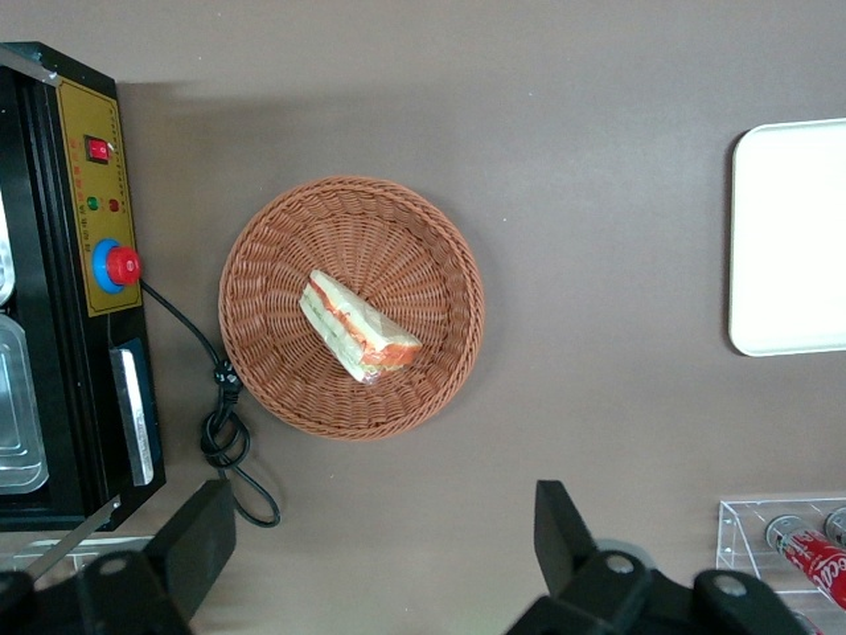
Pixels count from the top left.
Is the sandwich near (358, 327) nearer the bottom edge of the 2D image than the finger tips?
no

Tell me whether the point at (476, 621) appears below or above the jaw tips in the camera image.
below

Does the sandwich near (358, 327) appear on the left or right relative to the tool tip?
left

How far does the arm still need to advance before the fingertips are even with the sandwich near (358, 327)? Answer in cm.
about 35.4 centimetres

